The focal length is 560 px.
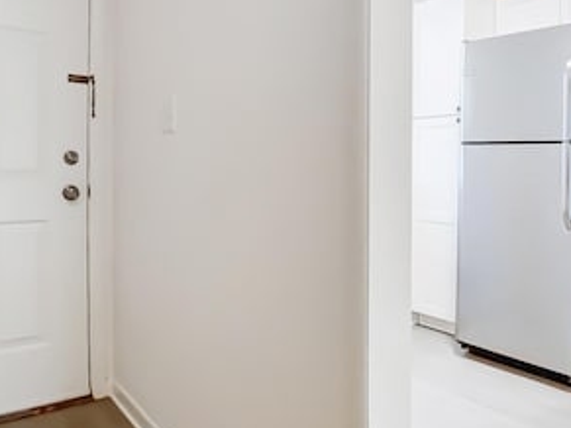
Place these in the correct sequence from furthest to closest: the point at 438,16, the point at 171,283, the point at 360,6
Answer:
the point at 438,16 → the point at 171,283 → the point at 360,6

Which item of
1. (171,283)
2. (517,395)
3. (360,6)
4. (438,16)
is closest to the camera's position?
(360,6)

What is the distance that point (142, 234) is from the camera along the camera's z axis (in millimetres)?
2455

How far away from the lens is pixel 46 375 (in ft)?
8.99

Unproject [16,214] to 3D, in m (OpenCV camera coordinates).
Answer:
(-1.14, -0.01, 2.63)

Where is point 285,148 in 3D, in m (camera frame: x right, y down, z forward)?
(0.01, -0.17, 1.41)

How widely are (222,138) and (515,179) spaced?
1.82 m

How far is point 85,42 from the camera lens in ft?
8.86

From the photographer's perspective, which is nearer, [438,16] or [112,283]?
[112,283]

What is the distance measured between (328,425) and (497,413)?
1.52m

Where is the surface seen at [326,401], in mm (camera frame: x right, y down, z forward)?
(102, 419, 1308)

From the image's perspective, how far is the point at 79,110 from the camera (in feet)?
8.91

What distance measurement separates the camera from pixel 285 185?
1415mm

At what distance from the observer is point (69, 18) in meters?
2.66

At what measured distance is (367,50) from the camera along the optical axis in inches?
44.2

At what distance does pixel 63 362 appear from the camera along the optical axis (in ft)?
9.09

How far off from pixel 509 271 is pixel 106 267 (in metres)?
2.04

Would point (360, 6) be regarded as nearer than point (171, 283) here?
Yes

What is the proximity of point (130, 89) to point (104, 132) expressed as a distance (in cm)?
35

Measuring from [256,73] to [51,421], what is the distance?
1877mm

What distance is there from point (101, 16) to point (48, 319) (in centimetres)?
140

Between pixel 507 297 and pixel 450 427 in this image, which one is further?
pixel 507 297

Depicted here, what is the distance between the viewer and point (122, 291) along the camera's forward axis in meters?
2.72
